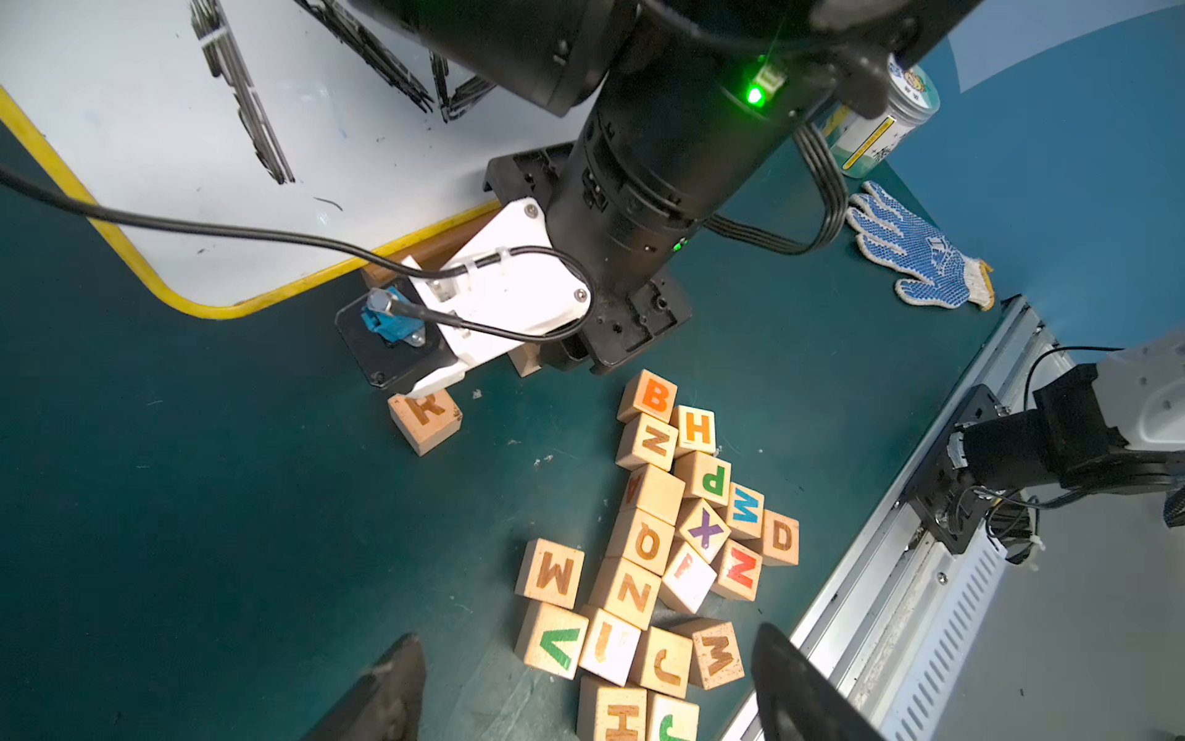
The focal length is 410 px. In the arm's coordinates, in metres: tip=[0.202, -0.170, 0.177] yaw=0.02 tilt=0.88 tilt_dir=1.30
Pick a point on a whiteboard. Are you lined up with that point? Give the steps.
Whiteboard: at (105, 70)
Where the gripper would land if lowered vertically: (492, 585)
Gap right in the picture ≈ -0.152 m
Gap up in the picture ≈ 0.153 m
Picture right, in the arm's axes = (cos(yaw), sin(yaw)) = (cos(0.02), sin(0.02)) = (1.000, 0.020)
Picture up, in the arm's axes = (-sin(yaw), cos(yaw)) = (-0.020, 1.000)
Move = gap right × picture right + gap up × picture up = -0.152 × (1.000, 0.020) + 0.153 × (-0.020, 1.000) = (-0.155, 0.150) m
Target = tip + move = (0.202, -0.170) + (-0.155, 0.150) = (0.047, -0.020) m
Distance to move = √((-0.155)² + 0.150²) = 0.216 m
Lined up (within 0.02 m)? 0.216 ≥ 0.02, so no
